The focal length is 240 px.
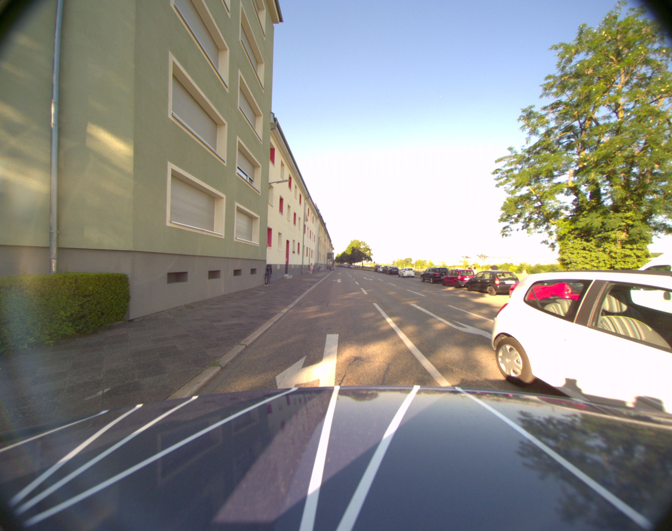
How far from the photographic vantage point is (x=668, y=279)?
610cm

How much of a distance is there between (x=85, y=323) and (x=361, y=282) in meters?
17.9

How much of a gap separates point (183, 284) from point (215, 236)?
2.67 meters

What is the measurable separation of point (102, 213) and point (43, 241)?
1034 mm

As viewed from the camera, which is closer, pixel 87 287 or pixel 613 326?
pixel 613 326

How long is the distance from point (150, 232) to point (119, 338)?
2.56 m

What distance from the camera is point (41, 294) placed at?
3627 millimetres

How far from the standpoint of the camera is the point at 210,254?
8.57 meters

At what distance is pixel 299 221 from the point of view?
2719cm

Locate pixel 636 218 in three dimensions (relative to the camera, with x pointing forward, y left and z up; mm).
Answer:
(12584, -15939, 2640)

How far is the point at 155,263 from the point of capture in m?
6.11

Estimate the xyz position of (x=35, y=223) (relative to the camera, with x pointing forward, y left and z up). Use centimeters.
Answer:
(448, 574, 84)

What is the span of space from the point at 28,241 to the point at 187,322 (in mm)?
3199

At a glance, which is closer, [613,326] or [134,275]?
[613,326]

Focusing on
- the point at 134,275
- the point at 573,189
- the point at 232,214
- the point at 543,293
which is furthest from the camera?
the point at 573,189

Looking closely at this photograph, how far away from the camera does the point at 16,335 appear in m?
3.34

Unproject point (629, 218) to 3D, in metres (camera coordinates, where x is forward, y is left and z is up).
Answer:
(12.79, -15.83, 2.71)

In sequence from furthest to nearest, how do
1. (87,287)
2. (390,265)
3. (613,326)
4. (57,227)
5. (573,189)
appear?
(390,265) → (573,189) → (57,227) → (87,287) → (613,326)

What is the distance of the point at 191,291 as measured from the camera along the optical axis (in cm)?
760

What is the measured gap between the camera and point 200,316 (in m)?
6.87

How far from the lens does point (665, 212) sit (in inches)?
471

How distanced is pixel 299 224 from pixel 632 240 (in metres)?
26.0
